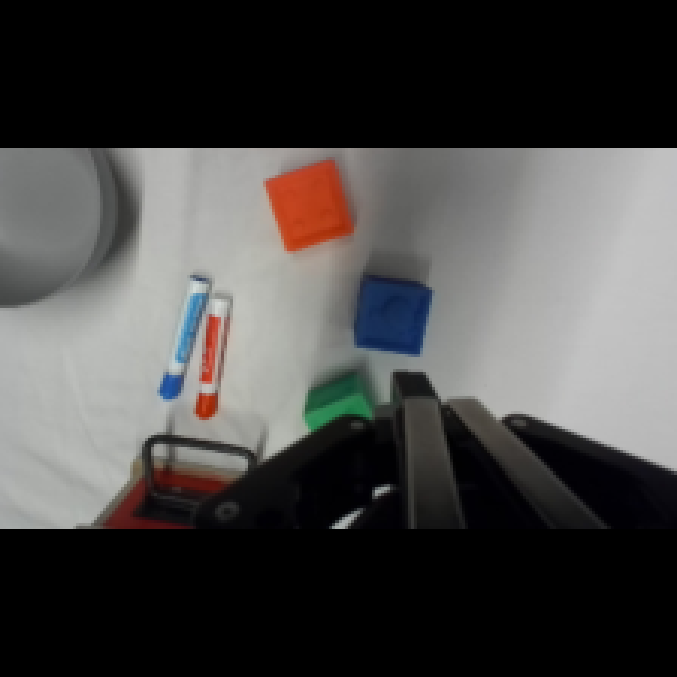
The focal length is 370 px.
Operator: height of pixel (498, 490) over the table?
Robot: 26.0cm.
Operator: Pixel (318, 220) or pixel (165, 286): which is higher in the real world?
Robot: Pixel (318, 220).
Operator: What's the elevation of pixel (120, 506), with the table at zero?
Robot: 5.2cm.
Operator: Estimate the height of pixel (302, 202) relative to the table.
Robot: 4.8cm.
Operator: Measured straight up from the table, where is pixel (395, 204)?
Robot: 0.0cm.
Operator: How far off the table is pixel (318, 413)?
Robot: 5.1cm.
